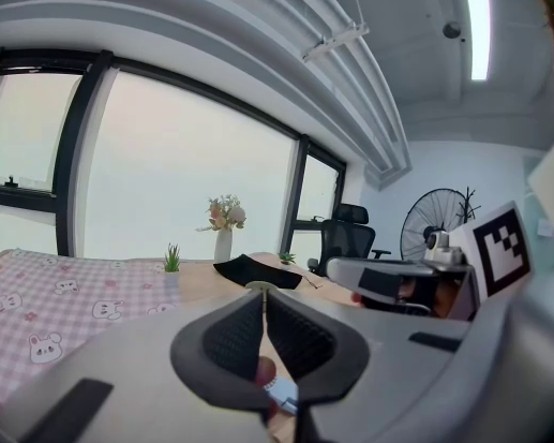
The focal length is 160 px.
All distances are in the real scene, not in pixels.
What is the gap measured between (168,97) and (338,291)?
4.856 ft

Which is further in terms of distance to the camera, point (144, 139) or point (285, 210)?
point (285, 210)

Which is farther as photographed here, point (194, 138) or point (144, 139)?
point (194, 138)

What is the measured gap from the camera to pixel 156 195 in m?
0.850

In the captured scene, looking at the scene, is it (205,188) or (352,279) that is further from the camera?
(205,188)

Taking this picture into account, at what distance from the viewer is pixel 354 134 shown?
1.585 m

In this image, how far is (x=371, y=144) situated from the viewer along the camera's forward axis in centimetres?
175.3

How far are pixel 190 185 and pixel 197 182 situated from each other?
2.11 inches

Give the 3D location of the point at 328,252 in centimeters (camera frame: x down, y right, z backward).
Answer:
(29.6, 48.5, -149.7)

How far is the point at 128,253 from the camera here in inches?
31.06

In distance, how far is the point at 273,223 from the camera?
1530 mm

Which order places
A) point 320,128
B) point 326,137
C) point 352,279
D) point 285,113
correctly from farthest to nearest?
1. point 326,137
2. point 320,128
3. point 285,113
4. point 352,279

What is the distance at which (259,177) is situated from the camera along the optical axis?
132.7 cm

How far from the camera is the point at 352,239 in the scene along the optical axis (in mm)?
1479

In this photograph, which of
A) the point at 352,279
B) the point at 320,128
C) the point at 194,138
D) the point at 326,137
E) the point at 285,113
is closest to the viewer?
the point at 352,279

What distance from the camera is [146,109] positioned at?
675 mm

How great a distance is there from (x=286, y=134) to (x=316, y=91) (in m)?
0.463

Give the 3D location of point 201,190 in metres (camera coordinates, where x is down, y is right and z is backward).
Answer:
(-0.212, -0.519, -1.034)

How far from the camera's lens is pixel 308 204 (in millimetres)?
1775

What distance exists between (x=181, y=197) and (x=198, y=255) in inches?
17.41

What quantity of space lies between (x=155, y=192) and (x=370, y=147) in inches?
92.44

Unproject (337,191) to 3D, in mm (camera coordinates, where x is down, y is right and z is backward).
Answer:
(-400, 819, -2116)

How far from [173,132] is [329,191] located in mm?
1810
